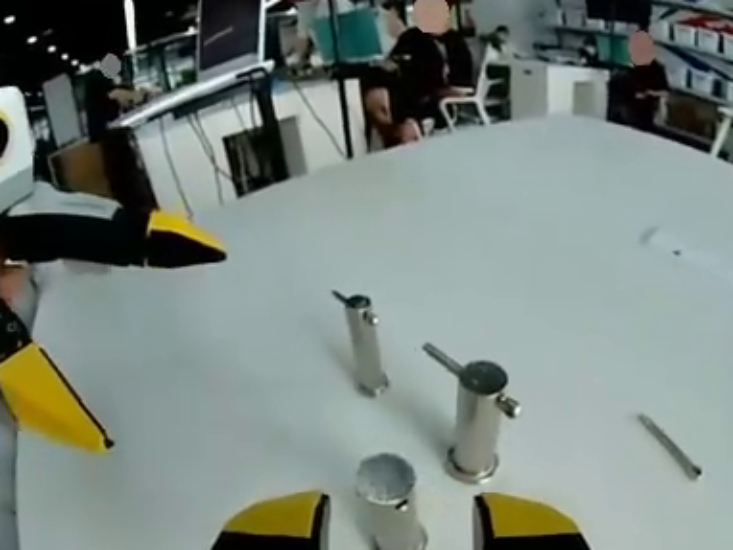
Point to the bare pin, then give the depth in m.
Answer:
(388, 497), 0.111 m

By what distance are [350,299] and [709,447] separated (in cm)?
22.3

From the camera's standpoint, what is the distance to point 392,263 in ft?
1.16

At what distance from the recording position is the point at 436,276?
1.079 ft

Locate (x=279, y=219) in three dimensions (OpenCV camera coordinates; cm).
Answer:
(-10.2, -6.6, 47.1)

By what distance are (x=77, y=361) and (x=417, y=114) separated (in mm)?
2246

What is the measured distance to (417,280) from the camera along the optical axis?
32.6 centimetres

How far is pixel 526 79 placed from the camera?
9.988 ft

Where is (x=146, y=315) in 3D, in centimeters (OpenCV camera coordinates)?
(-20.2, 3.3, 33.5)

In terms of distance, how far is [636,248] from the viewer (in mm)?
335

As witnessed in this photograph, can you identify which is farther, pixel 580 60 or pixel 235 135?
pixel 580 60

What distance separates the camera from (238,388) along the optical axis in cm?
24.7

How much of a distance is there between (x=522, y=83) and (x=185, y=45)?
3.54 m

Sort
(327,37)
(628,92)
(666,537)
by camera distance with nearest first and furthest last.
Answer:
(666,537), (327,37), (628,92)

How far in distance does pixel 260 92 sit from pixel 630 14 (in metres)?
3.81

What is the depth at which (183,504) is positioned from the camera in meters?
0.18

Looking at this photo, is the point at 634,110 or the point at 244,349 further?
the point at 634,110

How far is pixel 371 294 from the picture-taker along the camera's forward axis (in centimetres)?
31.9
